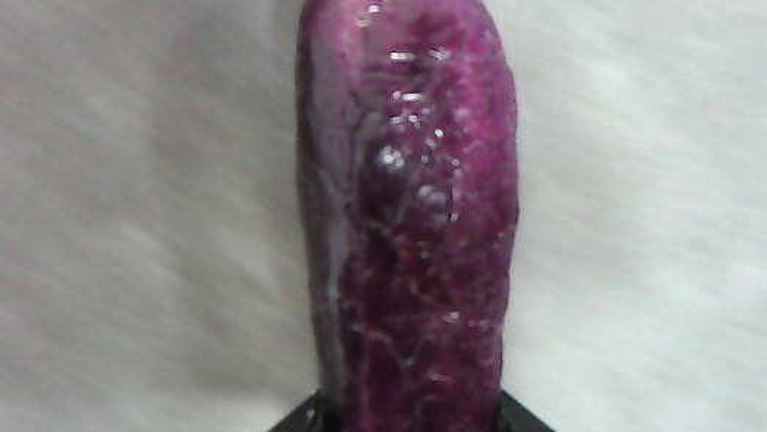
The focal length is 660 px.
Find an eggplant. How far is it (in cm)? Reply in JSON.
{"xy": [406, 251], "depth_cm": 10.4}
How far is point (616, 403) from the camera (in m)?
0.162
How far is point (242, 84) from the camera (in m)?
0.144
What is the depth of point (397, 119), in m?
0.100
